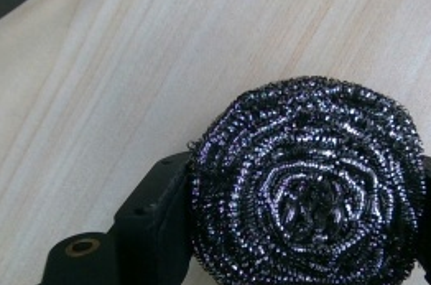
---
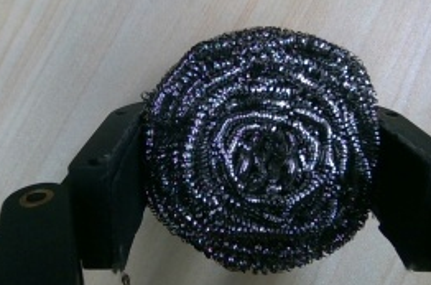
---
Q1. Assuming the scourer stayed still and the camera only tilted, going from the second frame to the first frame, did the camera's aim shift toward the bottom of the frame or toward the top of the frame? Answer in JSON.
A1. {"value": "toward the top of the frame"}

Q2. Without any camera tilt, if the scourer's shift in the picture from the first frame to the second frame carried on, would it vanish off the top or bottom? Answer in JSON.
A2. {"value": "top"}

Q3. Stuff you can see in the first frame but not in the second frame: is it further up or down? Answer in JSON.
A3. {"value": "up"}

